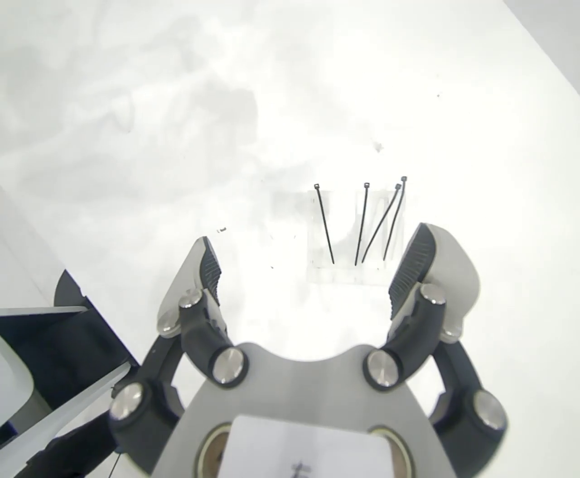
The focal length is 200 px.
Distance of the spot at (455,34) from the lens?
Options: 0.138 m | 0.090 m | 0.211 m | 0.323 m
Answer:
0.211 m
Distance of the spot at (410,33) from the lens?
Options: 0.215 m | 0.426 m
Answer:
0.215 m
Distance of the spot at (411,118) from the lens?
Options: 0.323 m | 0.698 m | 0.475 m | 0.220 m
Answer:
0.220 m
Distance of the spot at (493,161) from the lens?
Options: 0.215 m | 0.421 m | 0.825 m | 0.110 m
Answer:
0.215 m
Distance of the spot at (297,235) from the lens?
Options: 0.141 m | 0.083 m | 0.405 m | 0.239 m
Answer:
0.239 m
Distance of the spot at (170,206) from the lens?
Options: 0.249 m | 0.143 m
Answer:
0.249 m
